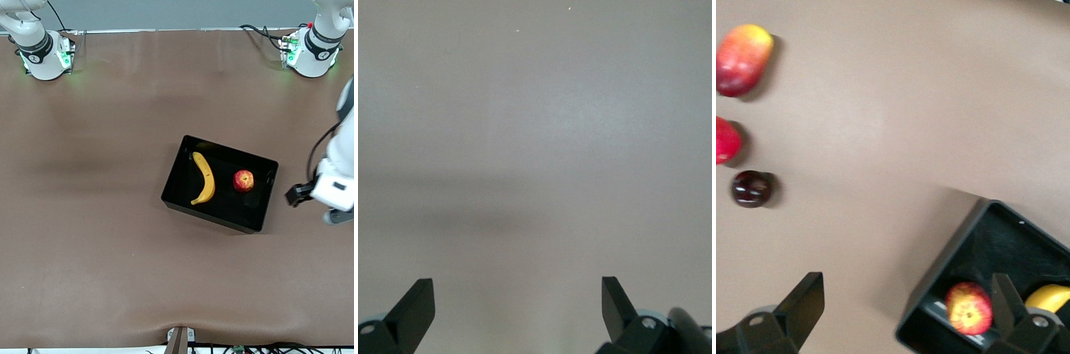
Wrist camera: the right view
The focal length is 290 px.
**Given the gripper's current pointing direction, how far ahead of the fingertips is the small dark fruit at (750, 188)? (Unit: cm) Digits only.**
27.9

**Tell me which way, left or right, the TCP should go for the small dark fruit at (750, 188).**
left

